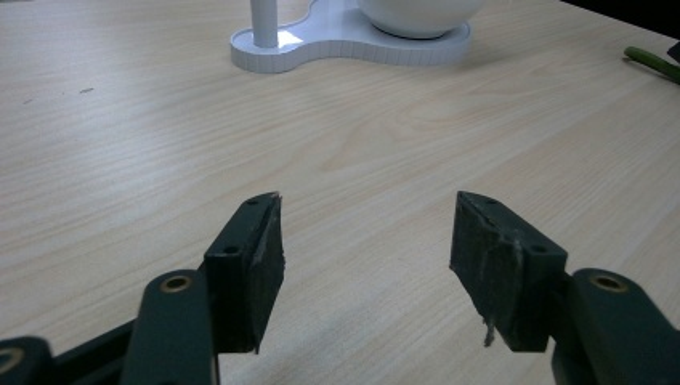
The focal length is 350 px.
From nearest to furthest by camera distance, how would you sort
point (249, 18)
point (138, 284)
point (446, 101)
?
point (138, 284), point (446, 101), point (249, 18)

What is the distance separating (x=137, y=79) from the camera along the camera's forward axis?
25.4 cm

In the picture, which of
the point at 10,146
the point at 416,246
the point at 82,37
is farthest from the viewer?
the point at 82,37

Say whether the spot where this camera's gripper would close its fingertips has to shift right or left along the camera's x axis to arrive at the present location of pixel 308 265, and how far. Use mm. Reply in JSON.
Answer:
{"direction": "left", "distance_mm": 24}

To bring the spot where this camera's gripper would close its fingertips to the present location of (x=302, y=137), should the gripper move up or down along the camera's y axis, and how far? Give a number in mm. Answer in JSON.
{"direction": "up", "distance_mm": 43}

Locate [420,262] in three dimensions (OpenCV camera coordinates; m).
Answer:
(0.038, 0.033, 0.163)

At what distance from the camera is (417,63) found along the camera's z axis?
309mm

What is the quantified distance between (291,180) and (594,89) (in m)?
0.30

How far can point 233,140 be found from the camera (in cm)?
21.3

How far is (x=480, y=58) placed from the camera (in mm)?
338

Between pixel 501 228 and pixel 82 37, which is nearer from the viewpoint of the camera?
pixel 501 228

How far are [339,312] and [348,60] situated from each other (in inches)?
9.23

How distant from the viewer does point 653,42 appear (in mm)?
414

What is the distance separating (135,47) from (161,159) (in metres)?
0.16

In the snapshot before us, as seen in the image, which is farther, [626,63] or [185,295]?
[626,63]

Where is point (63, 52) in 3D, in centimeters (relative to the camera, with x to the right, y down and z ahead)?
(-21.9, -11.1, 27.3)

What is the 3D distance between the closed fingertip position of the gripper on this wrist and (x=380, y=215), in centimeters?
6.9

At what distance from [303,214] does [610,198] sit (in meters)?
0.18

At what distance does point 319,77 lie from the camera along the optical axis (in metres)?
0.28

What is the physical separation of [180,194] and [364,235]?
0.10 m

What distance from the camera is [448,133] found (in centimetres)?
24.1

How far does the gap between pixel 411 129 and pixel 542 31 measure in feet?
0.98

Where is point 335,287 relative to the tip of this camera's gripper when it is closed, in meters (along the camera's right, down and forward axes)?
(-0.011, 0.033, 0.036)

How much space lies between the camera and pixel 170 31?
1.045 ft

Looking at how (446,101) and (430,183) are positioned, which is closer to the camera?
(430,183)

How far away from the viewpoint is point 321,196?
0.613 ft

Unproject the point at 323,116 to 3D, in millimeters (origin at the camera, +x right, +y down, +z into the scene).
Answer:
(-12, -53, 241)
